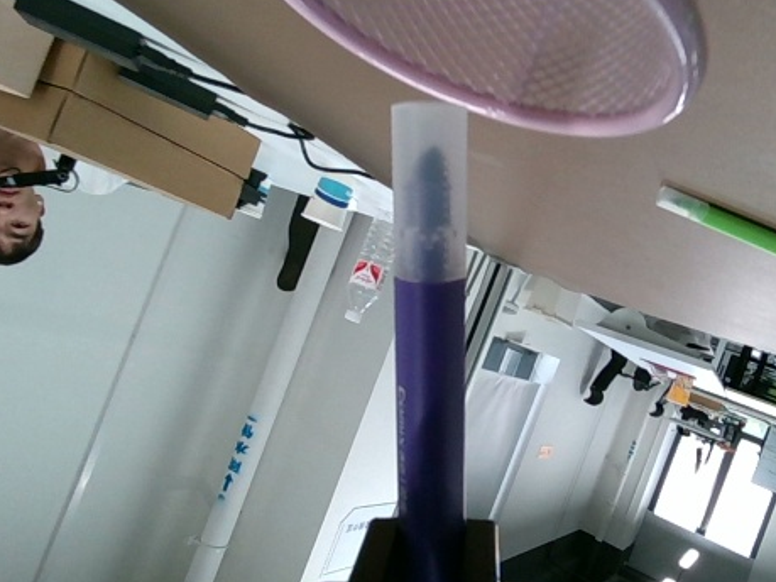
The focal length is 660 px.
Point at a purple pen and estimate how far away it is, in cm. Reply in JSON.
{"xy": [426, 129], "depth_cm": 12.4}
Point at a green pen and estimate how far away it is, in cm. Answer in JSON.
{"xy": [678, 202], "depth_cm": 47.5}
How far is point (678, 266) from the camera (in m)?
0.715
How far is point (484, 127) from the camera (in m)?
0.501
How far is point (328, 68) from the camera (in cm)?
50.3
